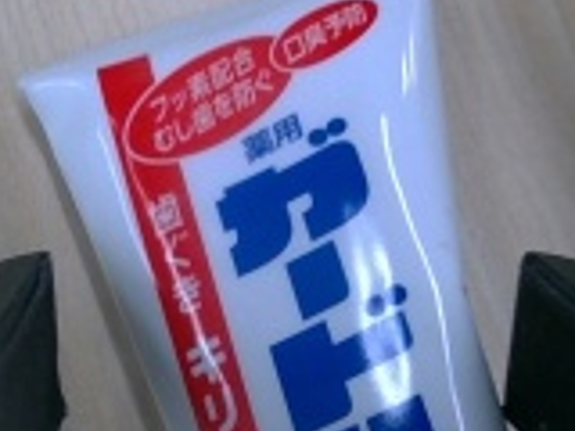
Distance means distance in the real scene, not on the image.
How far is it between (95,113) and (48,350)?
37 mm

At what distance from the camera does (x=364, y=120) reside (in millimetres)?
105

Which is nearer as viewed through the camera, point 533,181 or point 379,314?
point 379,314

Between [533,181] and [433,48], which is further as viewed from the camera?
[533,181]

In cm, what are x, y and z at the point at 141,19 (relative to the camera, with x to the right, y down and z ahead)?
(-2.4, -3.2, 12.7)

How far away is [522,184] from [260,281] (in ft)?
0.183

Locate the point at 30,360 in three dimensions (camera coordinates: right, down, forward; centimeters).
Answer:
(-2.8, 1.6, 8.2)

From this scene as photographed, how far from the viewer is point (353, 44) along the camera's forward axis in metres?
0.108

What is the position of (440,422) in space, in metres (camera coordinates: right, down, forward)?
(0.018, 0.025, 0.095)

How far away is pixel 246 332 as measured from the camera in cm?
10.1

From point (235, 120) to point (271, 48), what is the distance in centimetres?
1.1

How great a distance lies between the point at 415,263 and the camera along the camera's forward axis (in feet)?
0.327

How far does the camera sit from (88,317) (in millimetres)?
120

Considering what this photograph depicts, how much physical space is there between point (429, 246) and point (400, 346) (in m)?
0.013

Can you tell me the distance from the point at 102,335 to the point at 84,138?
3.2cm

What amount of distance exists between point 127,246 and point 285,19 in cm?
3.8

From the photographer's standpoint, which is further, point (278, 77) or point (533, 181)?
point (533, 181)

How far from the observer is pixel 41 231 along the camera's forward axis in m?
0.120

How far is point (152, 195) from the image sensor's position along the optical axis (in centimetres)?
10.7

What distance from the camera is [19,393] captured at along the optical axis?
3.06 inches

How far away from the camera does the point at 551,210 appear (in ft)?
0.446
